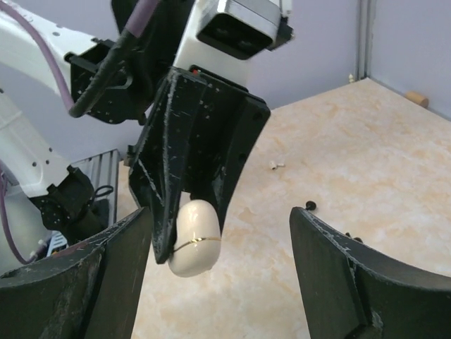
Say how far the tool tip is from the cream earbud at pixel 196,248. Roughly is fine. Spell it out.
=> Four centimetres.
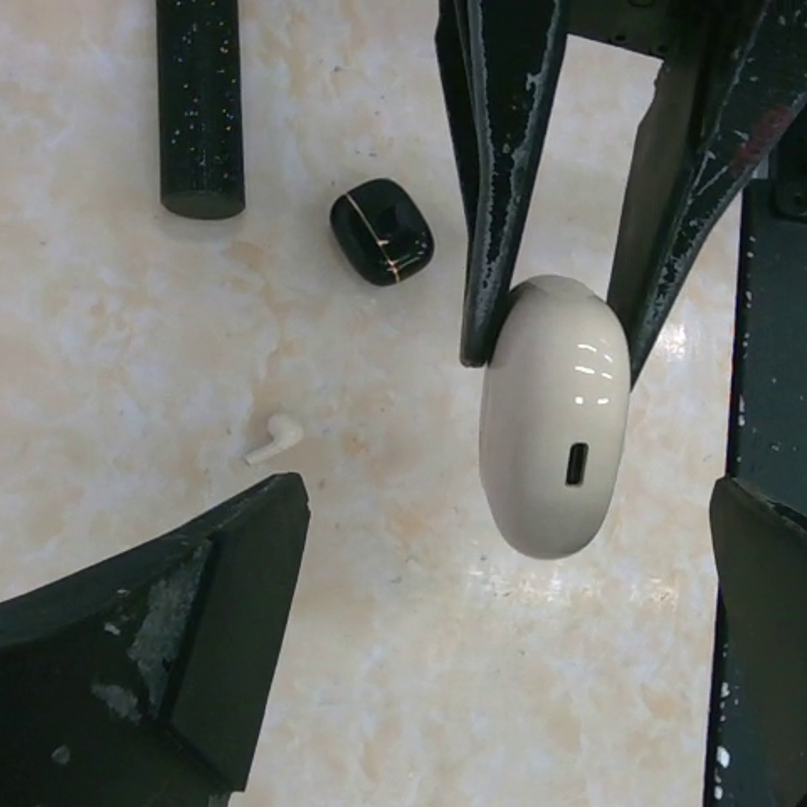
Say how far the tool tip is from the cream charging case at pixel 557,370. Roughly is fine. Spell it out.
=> Four centimetres.
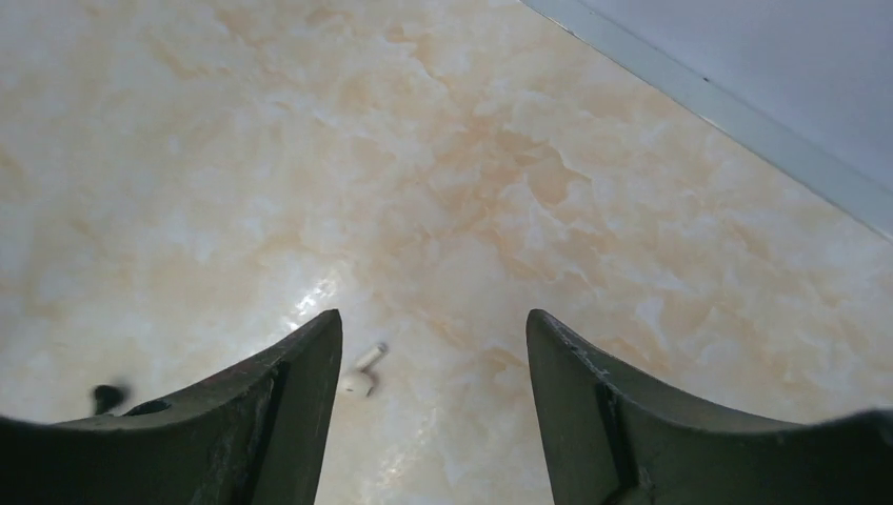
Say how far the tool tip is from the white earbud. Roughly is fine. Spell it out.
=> Twelve centimetres.
